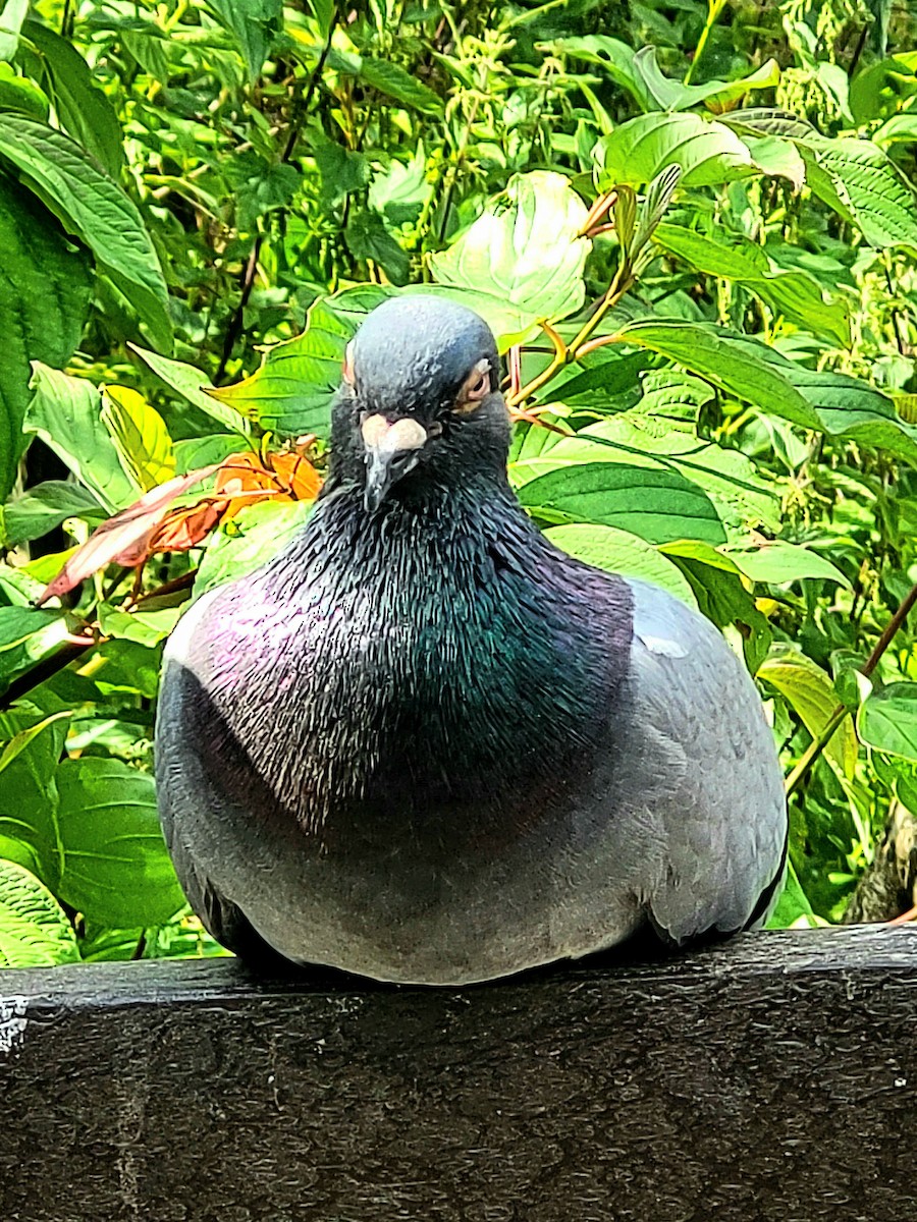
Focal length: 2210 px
- Looking at the pigeon at <453, 714>, how wide is it?
A) 11.4 cm
B) 22.5 cm
- A)
- What's the depth to the pigeon at <453, 714>?
A) 70.1 cm
B) 23.6 cm
C) 40.7 cm
- C)
